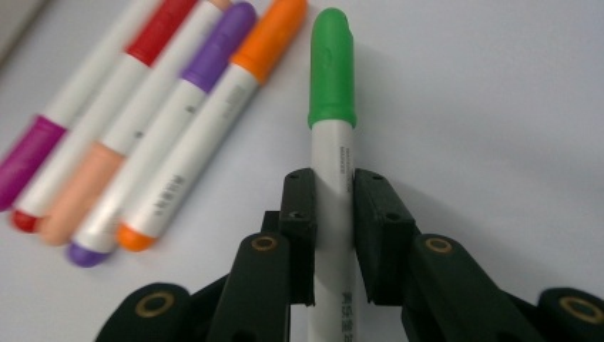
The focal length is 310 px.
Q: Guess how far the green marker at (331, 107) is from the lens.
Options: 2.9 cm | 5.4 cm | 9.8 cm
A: 9.8 cm
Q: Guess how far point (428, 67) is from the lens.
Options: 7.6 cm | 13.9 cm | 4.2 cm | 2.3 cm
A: 13.9 cm
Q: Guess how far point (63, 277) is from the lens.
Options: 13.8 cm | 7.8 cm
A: 13.8 cm
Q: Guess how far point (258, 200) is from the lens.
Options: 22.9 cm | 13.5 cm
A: 13.5 cm
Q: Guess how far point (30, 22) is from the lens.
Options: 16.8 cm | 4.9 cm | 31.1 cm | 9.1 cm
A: 16.8 cm
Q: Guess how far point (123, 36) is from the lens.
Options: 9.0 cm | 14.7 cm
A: 14.7 cm
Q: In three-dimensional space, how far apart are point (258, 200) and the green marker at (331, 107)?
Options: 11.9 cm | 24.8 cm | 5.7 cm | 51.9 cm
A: 5.7 cm
